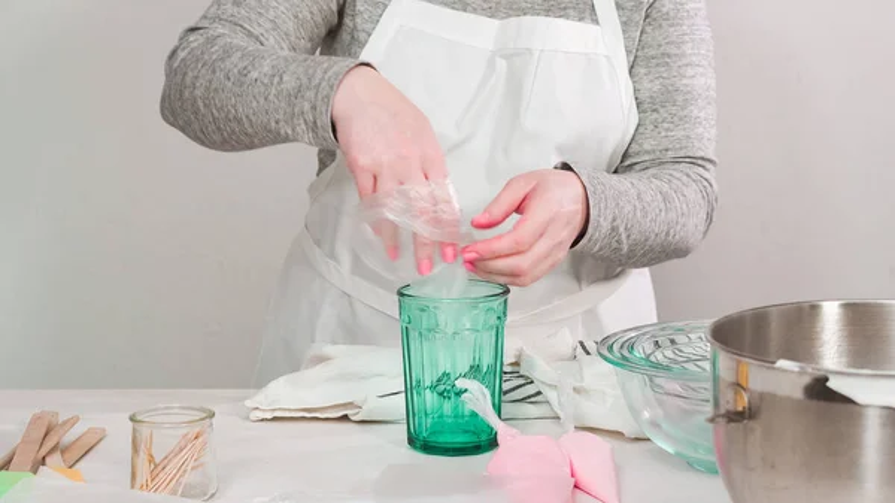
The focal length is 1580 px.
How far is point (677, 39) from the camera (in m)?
1.82
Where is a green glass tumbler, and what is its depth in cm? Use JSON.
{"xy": [451, 360], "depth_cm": 137.2}
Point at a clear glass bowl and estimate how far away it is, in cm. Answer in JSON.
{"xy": [667, 385], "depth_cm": 130.0}
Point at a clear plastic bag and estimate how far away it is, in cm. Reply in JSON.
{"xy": [415, 235], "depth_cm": 141.4}
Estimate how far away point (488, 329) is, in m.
1.38
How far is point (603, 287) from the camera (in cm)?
183.2
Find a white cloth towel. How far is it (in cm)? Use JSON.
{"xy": [384, 385], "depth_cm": 147.4}
